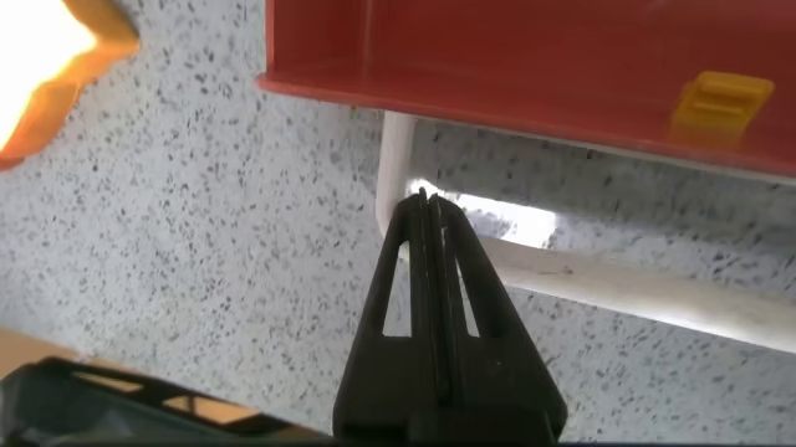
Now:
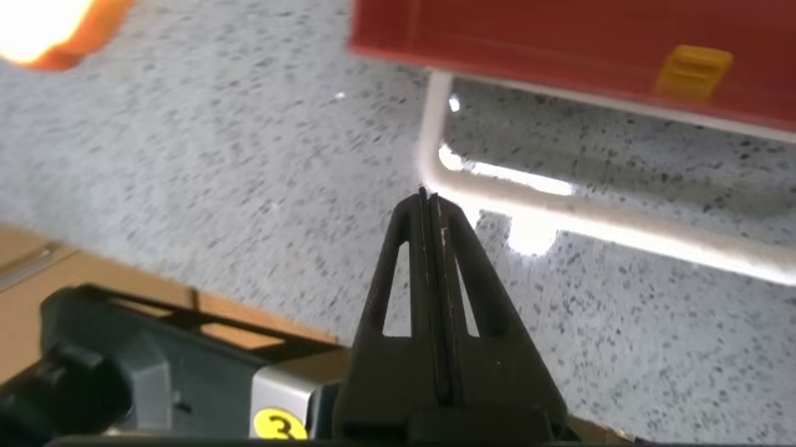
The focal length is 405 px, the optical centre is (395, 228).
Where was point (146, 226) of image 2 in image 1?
[103, 318]
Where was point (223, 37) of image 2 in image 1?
[169, 142]
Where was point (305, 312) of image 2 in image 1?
[274, 404]
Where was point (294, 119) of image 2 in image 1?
[249, 222]
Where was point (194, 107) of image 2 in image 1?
[145, 207]
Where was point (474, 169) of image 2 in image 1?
hidden
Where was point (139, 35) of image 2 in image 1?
[82, 136]
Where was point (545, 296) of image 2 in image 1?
hidden
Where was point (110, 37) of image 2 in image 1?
[51, 139]
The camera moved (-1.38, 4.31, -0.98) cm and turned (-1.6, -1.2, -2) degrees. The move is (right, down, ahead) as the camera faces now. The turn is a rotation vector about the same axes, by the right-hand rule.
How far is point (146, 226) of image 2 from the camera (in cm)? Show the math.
In image 1: (103, 318)
Lens distortion: small
With the camera's turn undone = (103, 318) rotated by (1.6, 1.2, 2) degrees = (115, 295)
Parallax in y = 295 - 226 = 69 px
Pixels from centre = 295 - 228 = 67 px
Depth = (focal length × move down - pixels from centre × move ahead) / parallax = (405 × 4.31 - 67 × (-0.98)) / 69 = (1745.55 - (-65.66)) / 69 = 1811.21 / 69 = 26.2 cm
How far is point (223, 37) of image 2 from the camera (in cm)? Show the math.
In image 1: (169, 142)
Lens distortion: small
With the camera's turn undone = (169, 142) rotated by (1.6, 1.2, 2) degrees = (182, 123)
Parallax in y = 123 - 37 = 86 px
Pixels from centre = 123 - 228 = -105 px
Depth = (focal length × move down - pixels from centre × move ahead) / parallax = (405 × 4.31 - (-105) × (-0.98)) / 86 = (1745.55 - 102.9) / 86 = 1642.65 / 86 = 19.1 cm
